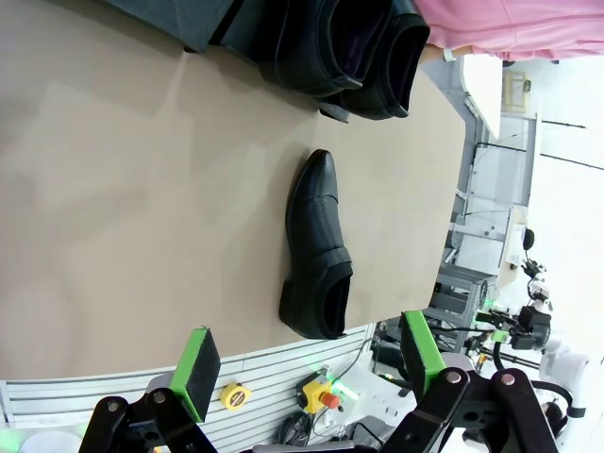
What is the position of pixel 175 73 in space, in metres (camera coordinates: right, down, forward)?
(-0.137, -0.168, 0.319)

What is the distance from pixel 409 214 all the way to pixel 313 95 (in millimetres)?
529

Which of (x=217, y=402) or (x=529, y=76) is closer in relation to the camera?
(x=217, y=402)

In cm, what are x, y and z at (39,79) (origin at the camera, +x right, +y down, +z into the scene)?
(-23.7, -13.6, 21.8)

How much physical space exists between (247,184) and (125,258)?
176 millimetres

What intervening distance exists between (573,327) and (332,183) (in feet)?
12.033

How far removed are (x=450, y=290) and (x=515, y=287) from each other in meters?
0.733

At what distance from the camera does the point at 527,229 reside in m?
2.241

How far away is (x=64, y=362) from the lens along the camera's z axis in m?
0.285

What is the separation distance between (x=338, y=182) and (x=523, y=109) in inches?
162.74

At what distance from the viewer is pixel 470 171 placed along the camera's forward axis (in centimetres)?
371.4

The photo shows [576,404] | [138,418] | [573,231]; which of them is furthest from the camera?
[573,231]

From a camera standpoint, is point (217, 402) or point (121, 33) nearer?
point (121, 33)

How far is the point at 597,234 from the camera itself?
265.7cm

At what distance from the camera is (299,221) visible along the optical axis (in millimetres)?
474

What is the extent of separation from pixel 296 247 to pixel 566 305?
365.2cm

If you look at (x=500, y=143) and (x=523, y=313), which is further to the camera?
(x=500, y=143)

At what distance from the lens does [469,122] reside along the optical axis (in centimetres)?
348.2

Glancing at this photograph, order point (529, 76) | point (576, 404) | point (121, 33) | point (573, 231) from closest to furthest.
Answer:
point (121, 33) → point (576, 404) → point (573, 231) → point (529, 76)

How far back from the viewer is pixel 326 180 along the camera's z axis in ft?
1.569

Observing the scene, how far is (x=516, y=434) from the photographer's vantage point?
0.067m

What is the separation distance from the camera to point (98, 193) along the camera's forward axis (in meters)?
0.291

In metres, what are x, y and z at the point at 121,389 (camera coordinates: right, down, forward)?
(-0.309, 0.266, 0.479)
